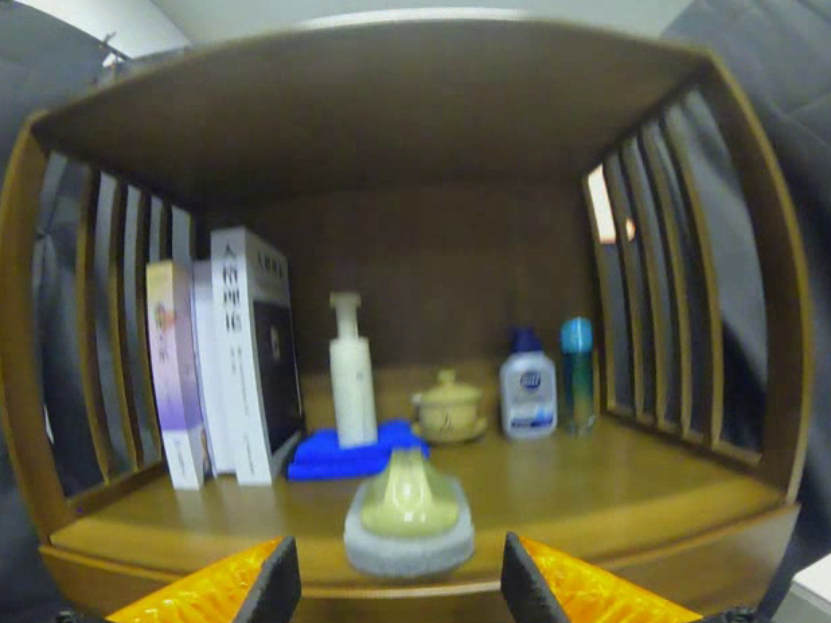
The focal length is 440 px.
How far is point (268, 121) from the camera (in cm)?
32.8
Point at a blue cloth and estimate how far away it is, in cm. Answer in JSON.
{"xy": [332, 456], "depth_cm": 39.3}
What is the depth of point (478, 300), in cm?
55.6
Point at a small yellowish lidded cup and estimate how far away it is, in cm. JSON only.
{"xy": [449, 407], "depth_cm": 46.7}
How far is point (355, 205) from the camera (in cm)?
54.7
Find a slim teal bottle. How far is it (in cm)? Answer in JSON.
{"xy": [576, 373], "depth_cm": 46.9}
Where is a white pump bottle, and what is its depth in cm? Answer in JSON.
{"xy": [351, 373], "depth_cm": 45.8}
